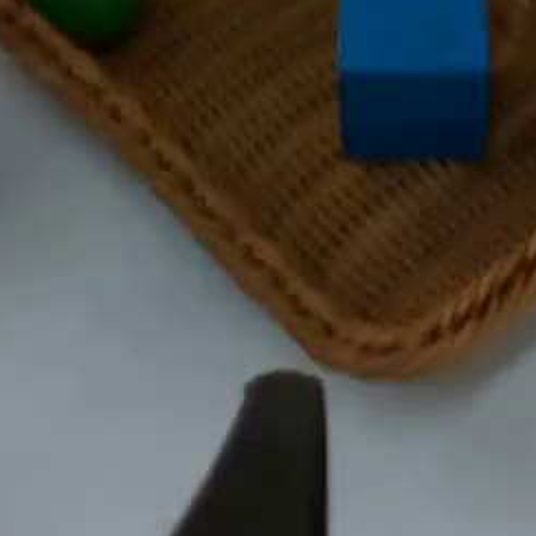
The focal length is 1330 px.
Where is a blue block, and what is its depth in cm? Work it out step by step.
Location: (416, 42)
Opposite edges: (339, 63), (488, 63)
Size in pixels = 488 - 339 = 149 px
True size ≈ 4.8 cm
Distance from the camera = focal length * true size / size in pixels = 1330 * 4.8 / 149 = 42.8 cm
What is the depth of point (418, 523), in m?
0.403
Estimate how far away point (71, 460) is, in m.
0.422
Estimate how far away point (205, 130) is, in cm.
49.1
